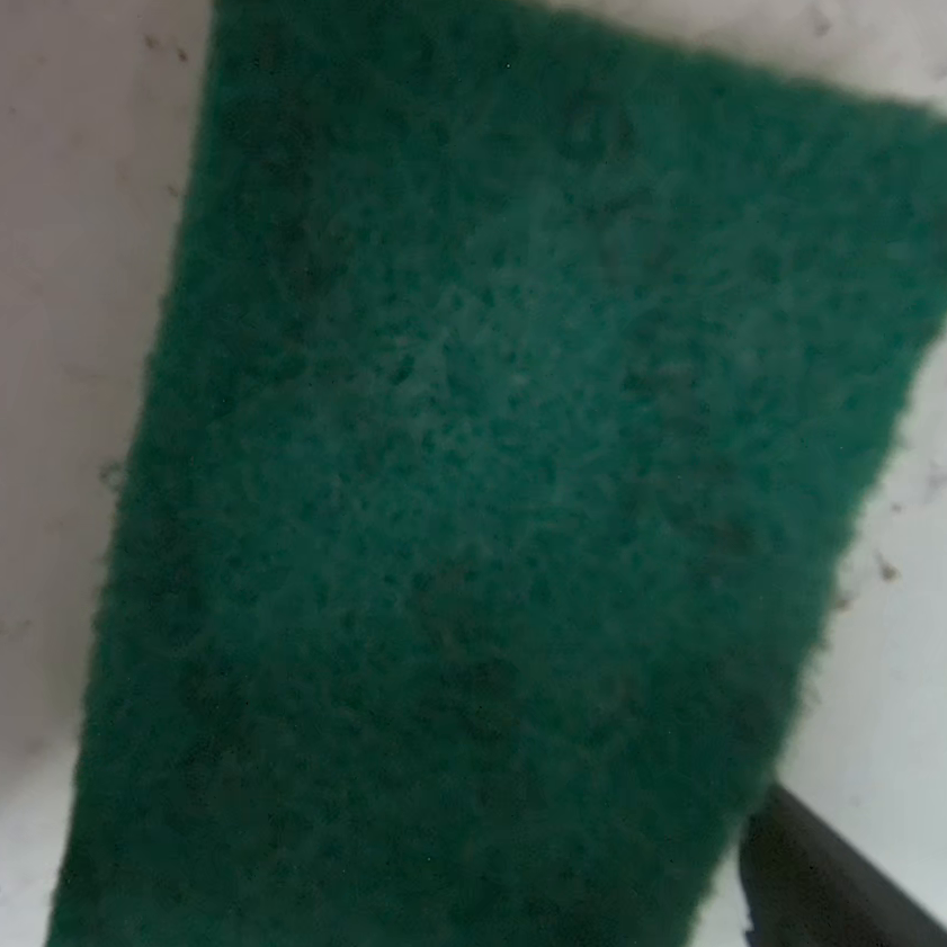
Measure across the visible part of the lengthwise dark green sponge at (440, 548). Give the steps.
Physical size: about 7.0 cm
Edges: (128, 460), (808, 653)
Size in the image = sqrt((808 - 128)^2 + (653 - 460)^2) = 707 px
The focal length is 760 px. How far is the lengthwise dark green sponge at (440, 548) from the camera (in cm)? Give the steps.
Depth = focal length * physical size / size in the image = 760 * 7.0 / 707 = 7.5 cm
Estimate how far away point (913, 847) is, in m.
0.10
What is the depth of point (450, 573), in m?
0.08
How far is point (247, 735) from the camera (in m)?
0.08
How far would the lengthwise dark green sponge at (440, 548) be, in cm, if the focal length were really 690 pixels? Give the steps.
Depth = focal length * physical size / size in the image = 690 * 7.0 / 707 = 6.8 cm
